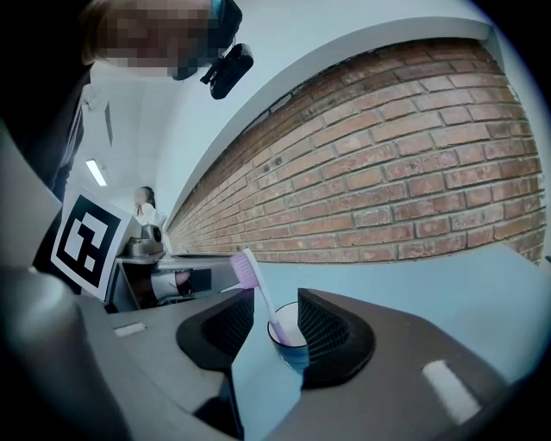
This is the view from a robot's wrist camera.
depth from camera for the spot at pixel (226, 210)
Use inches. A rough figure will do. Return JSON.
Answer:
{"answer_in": 32}
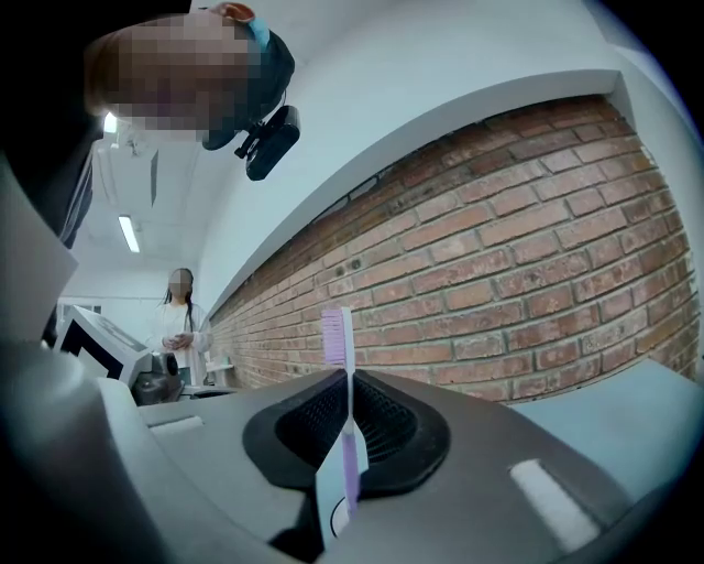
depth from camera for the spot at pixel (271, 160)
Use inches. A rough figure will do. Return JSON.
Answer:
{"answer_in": 6}
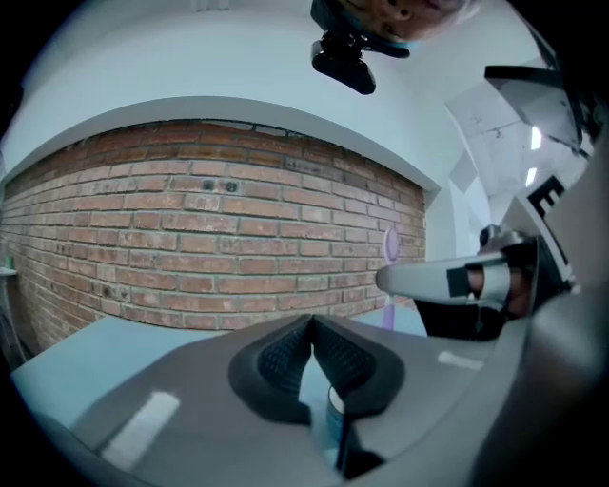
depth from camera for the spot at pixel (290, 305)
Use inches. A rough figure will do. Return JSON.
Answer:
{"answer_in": 17}
